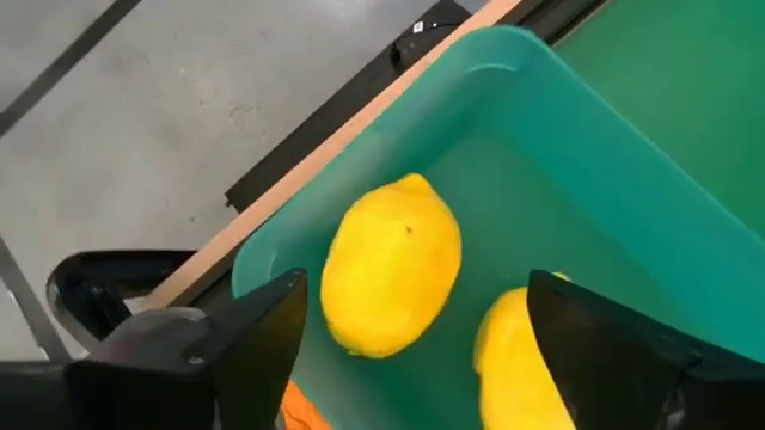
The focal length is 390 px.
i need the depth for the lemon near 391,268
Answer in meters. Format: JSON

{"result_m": 0.132}

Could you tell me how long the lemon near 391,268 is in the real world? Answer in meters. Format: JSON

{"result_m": 0.069}

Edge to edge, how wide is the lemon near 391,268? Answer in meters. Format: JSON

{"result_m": 0.048}

